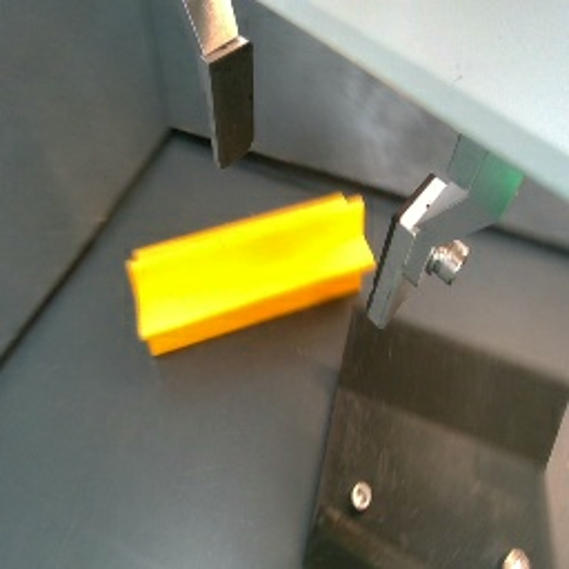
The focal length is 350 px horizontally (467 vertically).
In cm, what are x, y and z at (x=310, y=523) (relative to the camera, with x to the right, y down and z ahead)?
(1.7, 9.4, 18.4)

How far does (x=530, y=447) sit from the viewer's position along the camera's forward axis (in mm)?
192

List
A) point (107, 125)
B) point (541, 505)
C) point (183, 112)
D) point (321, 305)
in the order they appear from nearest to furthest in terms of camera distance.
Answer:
point (541, 505) < point (321, 305) < point (107, 125) < point (183, 112)

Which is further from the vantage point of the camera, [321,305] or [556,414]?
[321,305]

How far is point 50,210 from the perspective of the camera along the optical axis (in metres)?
0.252

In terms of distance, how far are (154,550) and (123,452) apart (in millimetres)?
46

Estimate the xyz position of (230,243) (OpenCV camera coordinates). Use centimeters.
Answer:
(-2.9, -2.0, 21.1)

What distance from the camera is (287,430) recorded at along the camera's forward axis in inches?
8.19

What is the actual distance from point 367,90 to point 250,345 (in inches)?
7.65

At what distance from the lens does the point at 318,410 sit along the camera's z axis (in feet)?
0.703

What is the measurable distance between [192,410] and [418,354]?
13.7 centimetres

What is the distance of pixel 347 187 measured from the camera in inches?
12.34

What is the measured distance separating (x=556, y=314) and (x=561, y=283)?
0.027 m

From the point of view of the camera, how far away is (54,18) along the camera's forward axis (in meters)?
0.272

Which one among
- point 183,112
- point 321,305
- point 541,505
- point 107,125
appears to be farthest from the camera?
point 183,112

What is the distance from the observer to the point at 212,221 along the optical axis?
292 millimetres

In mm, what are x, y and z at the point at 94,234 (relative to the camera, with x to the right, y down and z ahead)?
(-146, -31, 276)

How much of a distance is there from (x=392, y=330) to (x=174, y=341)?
0.443 ft

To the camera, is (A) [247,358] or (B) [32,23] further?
(B) [32,23]

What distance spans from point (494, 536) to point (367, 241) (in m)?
0.168

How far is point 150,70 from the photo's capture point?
0.332 metres

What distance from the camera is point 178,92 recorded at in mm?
339

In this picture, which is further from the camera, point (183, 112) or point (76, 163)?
point (183, 112)
